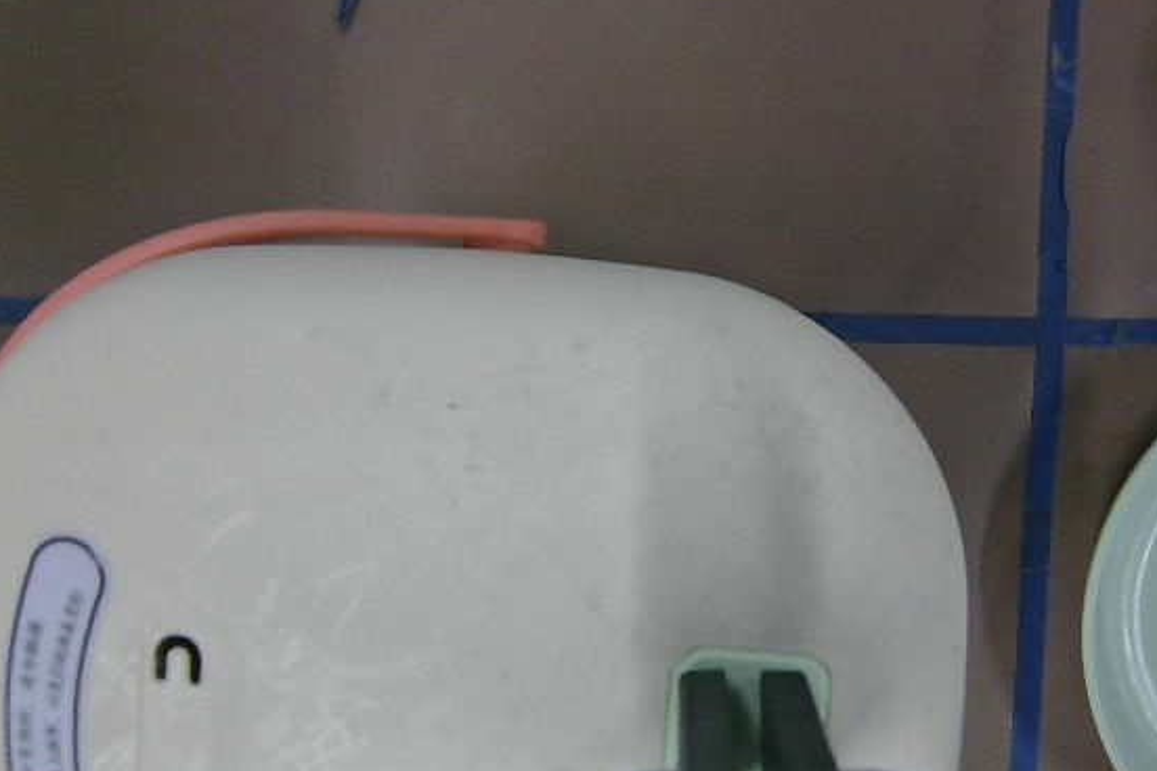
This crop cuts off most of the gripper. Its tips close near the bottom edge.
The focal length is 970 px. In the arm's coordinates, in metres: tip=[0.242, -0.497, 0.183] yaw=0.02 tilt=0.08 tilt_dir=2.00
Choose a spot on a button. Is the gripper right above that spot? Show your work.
Button: at (749, 671)
Spot straight below the gripper: (721, 529)
Gap right in the image ≈ 0.001 m
Gap up in the image ≈ 0.011 m (measured parallel to the ground, though from here the point appears below the landing spot)
Image right, in the arm's axes = (cos(yaw), sin(yaw)) = (cos(0.02), sin(0.02)) = (1.000, 0.020)
Image up, in the arm's axes = (-sin(yaw), cos(yaw)) = (-0.020, 1.000)
Move = gap right × image right + gap up × image up = 0.001 × (1.000, 0.020) + 0.011 × (-0.020, 1.000) = (0.001, 0.011) m
Goal = tip + move = (0.242, -0.497) + (0.001, 0.011) = (0.243, -0.486) m
Distance to move = √(0.001² + 0.011²) = 0.011 m
Lined up (within 0.02 m)? 0.011 < 0.02, so yes
